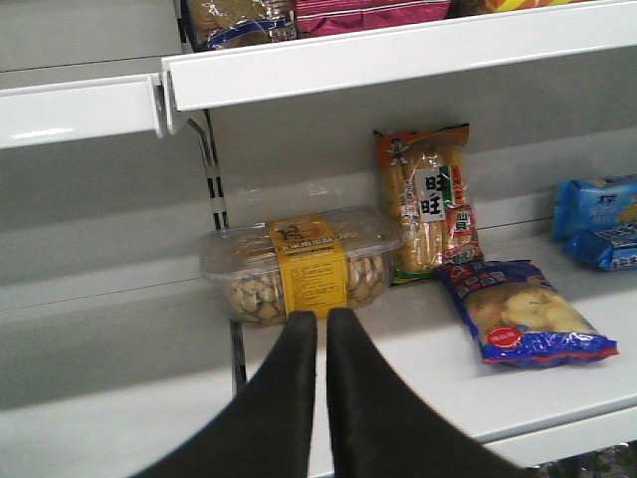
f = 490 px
**Question:** does the gripper need to shift left to line up with the blue snack bag seen at (523, 314)
**Answer:** No.

**Question:** Does the TCP fall short of the blue snack bag seen at (523, 314) after 20 cm along its heading?
**Answer:** Yes.

